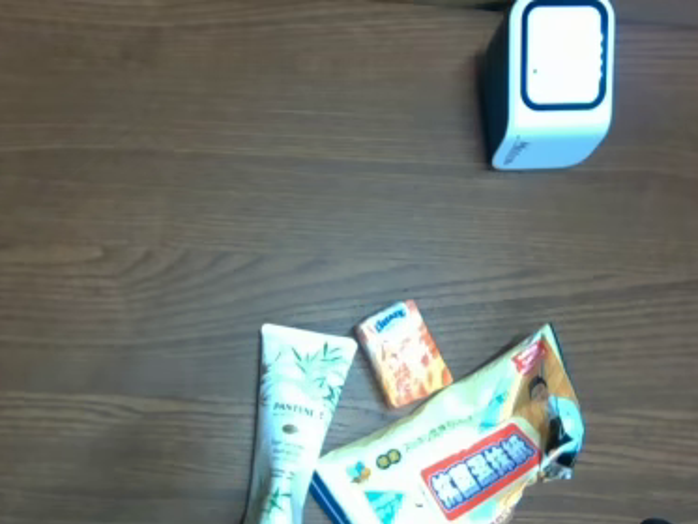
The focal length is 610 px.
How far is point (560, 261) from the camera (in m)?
0.537
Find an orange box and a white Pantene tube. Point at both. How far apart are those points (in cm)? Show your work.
Orange box: at (412, 371), depth ≈ 48.2 cm
White Pantene tube: at (304, 356), depth ≈ 48.1 cm
Difference in the image plane ≈ 8.7 cm
Depth difference = 48.2 − 48.1 = 0.1 cm
Distance = √(difference in the image plane² + depth difference²) = √(8.7² + 0.1²) = 8.7 cm
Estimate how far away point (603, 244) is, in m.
0.544
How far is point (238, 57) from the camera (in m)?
0.545
